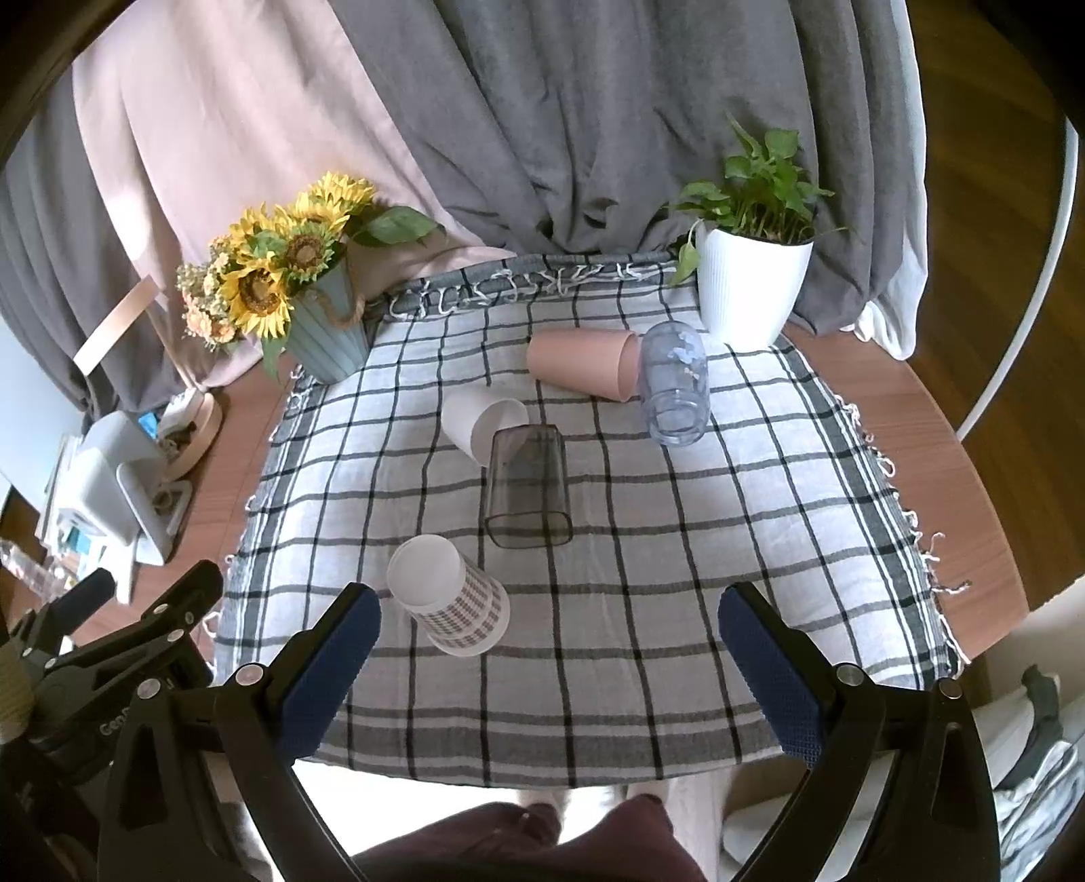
What's the grasp width for the pink cup @ 585,359 in centimeters? Leave out the unit. 6.5
How long is the pink cup @ 585,359 please in centimeters? Leave out the unit. 11.6
Checking: how far is the white plant pot from my camera right now in centimeters? Leave out the unit. 38.1
Checking: how far is the white cup @ 476,412 from my camera right now in centimeters? Leave out the unit. 36.0
